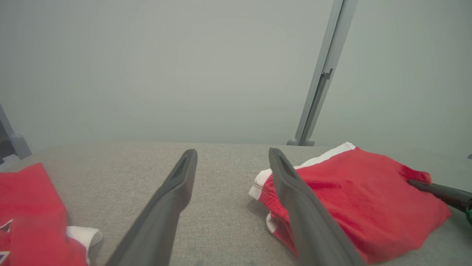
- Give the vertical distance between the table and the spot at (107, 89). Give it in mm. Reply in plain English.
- Relative to the table, the height of the spot at (107, 89) is 53mm.
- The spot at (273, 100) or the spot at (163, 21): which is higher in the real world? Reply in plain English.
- Of the spot at (273, 100) and the spot at (163, 21), the spot at (163, 21) is higher.
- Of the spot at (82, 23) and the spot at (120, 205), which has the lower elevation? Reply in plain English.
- Of the spot at (82, 23) and the spot at (120, 205), the spot at (120, 205) is lower.
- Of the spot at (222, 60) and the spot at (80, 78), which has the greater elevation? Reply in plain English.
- The one that's higher is the spot at (222, 60).
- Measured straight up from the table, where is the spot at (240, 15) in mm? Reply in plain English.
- Measured up from the table, the spot at (240, 15) is at 263mm.
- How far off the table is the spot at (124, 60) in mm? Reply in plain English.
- The spot at (124, 60) is 136mm above the table.
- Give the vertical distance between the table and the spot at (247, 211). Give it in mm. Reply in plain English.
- The spot at (247, 211) is 0mm above the table.
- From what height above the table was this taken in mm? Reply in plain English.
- The lens's height over the table is 167mm.
